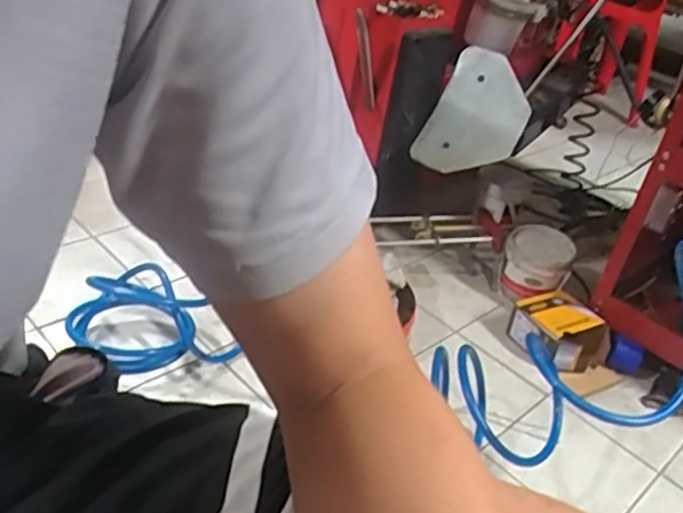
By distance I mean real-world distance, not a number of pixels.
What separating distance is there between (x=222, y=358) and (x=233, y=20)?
2.953 feet

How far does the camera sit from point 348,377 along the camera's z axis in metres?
0.305

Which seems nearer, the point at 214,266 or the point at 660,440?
the point at 214,266

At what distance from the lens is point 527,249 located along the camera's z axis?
124.9 centimetres

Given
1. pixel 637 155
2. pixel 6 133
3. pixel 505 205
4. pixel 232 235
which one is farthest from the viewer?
pixel 637 155

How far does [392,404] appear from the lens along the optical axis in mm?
302

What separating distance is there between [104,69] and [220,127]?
4.6 centimetres

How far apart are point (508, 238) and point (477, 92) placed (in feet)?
0.932

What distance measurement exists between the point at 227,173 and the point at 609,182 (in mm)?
1592

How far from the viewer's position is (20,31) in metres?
0.192

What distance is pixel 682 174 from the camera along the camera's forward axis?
1.038 meters

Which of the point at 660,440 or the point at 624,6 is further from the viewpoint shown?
the point at 624,6

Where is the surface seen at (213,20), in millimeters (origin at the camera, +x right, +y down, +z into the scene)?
(-43, -79, 226)

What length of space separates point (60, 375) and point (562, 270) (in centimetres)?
98.9

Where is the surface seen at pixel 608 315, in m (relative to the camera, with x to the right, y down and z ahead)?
(0.480, 0.106, 1.221)

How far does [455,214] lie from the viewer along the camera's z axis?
1410 millimetres

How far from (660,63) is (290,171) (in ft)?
6.813

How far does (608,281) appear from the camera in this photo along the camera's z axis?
1.208m

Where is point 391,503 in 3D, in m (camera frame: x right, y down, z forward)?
(0.020, 0.098, 0.270)

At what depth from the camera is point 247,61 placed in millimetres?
239

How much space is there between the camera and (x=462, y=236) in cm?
138.3

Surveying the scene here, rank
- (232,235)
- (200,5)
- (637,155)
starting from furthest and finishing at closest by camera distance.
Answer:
(637,155) > (232,235) > (200,5)

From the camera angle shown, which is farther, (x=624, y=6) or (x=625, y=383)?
(x=624, y=6)
